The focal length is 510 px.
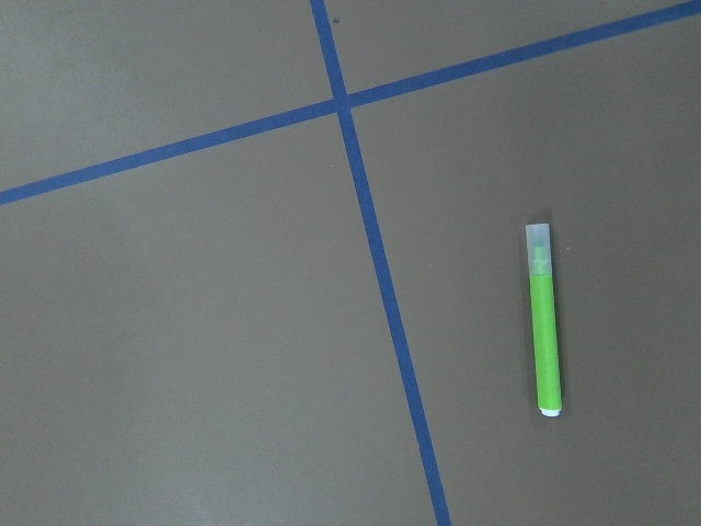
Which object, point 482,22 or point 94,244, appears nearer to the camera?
point 482,22

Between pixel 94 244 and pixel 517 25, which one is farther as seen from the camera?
pixel 94 244

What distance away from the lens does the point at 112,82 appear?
38.7 centimetres

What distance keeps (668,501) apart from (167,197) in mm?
429

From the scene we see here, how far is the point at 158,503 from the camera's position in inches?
15.55

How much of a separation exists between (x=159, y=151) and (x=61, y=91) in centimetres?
9.2

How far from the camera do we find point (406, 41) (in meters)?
0.367

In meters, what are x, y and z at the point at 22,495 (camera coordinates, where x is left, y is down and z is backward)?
(0.263, 0.185, -0.405)

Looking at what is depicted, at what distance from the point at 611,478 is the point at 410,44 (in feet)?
1.131

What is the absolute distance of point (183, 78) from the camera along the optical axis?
0.382m

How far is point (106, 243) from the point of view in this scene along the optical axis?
392mm

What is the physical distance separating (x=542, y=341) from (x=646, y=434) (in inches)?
4.03

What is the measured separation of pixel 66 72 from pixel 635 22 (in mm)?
420

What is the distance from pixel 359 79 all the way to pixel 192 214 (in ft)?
0.525

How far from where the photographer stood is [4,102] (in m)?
0.395

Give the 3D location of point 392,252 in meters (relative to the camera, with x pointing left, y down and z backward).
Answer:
(-0.031, -0.009, -0.373)

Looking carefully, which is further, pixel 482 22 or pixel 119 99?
pixel 119 99

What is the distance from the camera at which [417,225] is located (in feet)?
1.216

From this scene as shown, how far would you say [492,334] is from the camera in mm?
369

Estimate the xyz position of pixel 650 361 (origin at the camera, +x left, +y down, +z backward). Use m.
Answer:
(-0.212, 0.068, -0.360)

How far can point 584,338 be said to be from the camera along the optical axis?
0.363 metres
